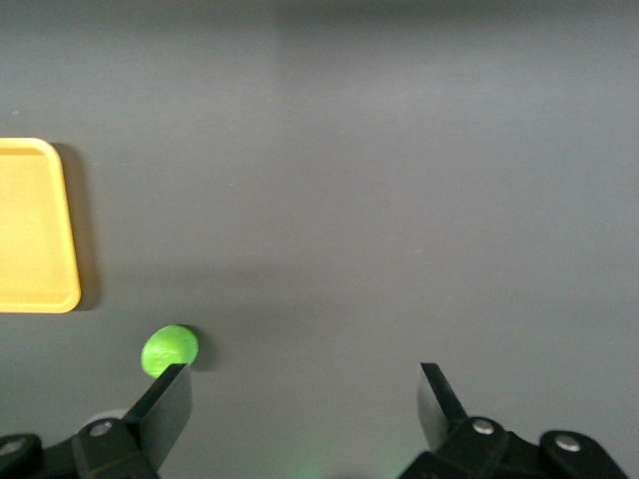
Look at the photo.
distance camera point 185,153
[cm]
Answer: ~56.2 cm
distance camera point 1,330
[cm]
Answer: ~64.3 cm
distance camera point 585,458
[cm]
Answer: ~9.0 cm
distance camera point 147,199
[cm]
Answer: ~58.0 cm
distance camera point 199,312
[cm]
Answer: ~61.7 cm
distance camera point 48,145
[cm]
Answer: ~54.5 cm
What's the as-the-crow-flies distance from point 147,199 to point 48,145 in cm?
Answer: ~15.0 cm
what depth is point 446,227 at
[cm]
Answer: ~56.4 cm
